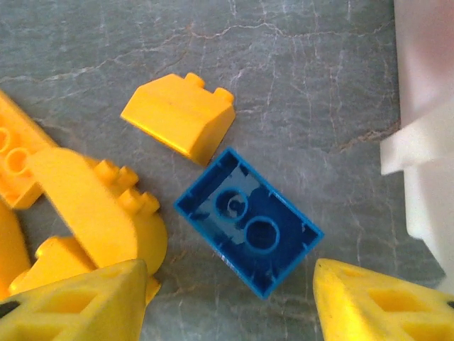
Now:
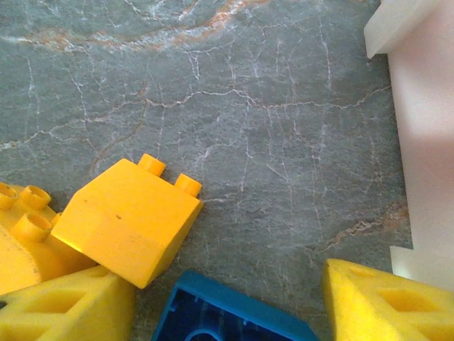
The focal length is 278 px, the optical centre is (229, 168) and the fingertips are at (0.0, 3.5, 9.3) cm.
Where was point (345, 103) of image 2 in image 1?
[363, 32]
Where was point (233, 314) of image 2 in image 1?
[261, 180]
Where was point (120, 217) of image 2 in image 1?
[172, 104]
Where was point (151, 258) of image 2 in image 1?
[195, 132]
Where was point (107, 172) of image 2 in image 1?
[161, 79]
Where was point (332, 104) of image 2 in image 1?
[350, 32]
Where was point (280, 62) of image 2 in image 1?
[305, 0]
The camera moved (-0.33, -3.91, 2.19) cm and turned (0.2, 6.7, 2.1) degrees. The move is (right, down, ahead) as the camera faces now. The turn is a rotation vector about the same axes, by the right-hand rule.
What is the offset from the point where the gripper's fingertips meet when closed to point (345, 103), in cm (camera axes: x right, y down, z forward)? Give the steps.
Match in image 1: (363, 32)
Lens distortion: small
Corrected for the turn = (363, 32) rotated by (-0.2, -6.7, -2.1) degrees = (320, 35)
Shift in y = 35 − 103 = -68 px
Pixels from centre = 35 − 168 = -133 px
Depth = (focal length × move down − pixels from centre × move ahead) ÷ shift = (278 × (-3.91) − (-133) × 2.19) ÷ (-68) = (-1086.98 − (-291.27)) ÷ (-68) = -795.71 ÷ (-68) = 11.7 cm
Right of the camera = (x − centre x) × depth ÷ focal length = (345 − 229) × 11.7 ÷ 278 = 4.9 cm
Down from the camera = (y − centre y) × depth ÷ focal length = (103 − 168) × 11.7 ÷ 278 = -2.7 cm
From the fingertips = (right, down, depth) − fingertips = (4.9, -2.7, 11.7) − (0.0, 3.5, 9.3) = (4.9, -6.2, 2.4) cm
Between the fingers? no
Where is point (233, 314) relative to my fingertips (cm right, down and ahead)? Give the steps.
Match in image 1: (261, 180)
Lens distortion: small
Corrected for the turn = (261, 180) rotated by (-0.2, -6.7, -2.1) degrees = (229, 180)
Shift in y = 180 − 314 = -134 px
Pixels from centre = 180 − 168 = 12 px
Depth = (focal length × move down − pixels from centre × move ahead) ÷ shift = (278 × (-3.91) − 12 × 2.19) ÷ (-134) = (-1086.98 − 26.28) ÷ (-134) = -1113.26 ÷ (-134) = 8.3 cm
Right of the camera = (x − centre x) × depth ÷ focal length = (233 − 229) × 8.3 ÷ 278 = 0.1 cm
Down from the camera = (y − centre y) × depth ÷ focal length = (314 − 168) × 8.3 ÷ 278 = 4.4 cm
From the fingertips = (right, down, depth) − fingertips = (0.1, 4.4, 8.3) − (0.0, 3.5, 9.3) = (0.1, 0.9, -1.0) cm
Between the fingers? yes
